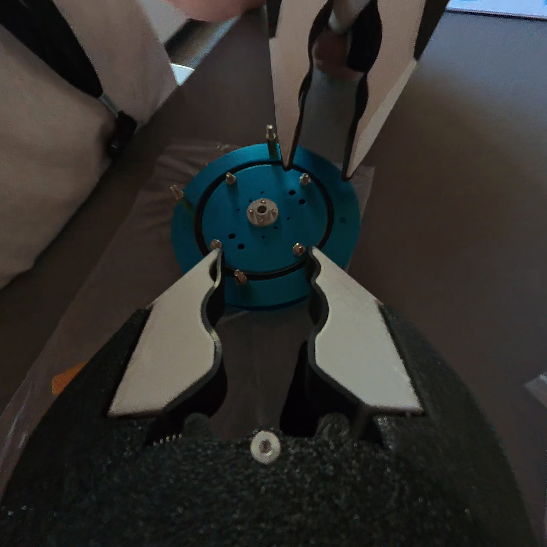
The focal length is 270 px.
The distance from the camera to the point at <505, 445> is 13.1 cm.
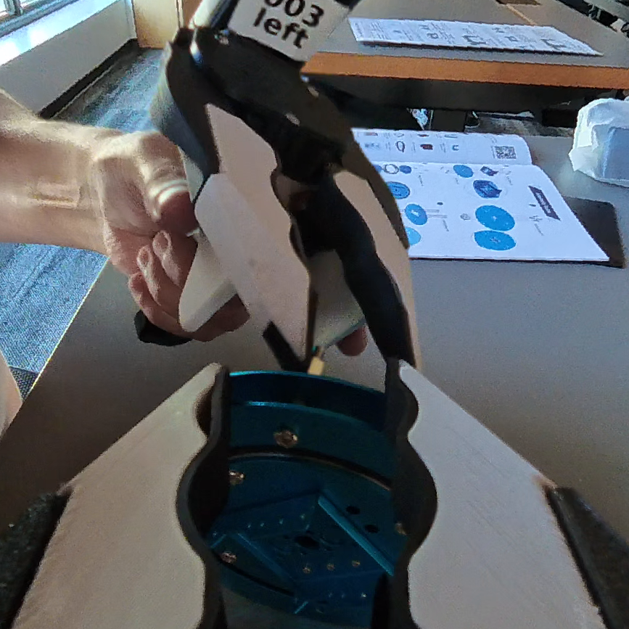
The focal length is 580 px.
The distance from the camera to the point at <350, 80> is 112.4 cm.
